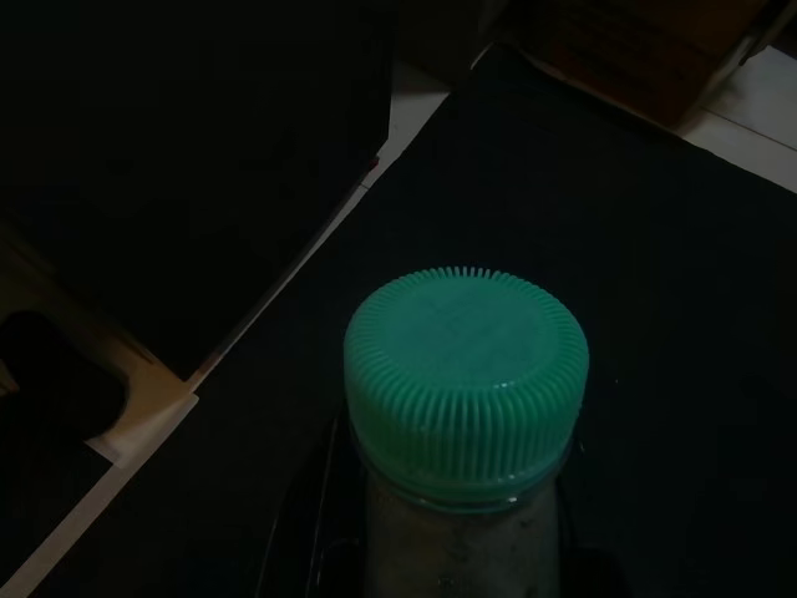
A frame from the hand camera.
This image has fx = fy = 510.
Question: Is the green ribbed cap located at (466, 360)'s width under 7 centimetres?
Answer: yes

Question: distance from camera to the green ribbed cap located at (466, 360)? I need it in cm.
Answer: 6.5 centimetres

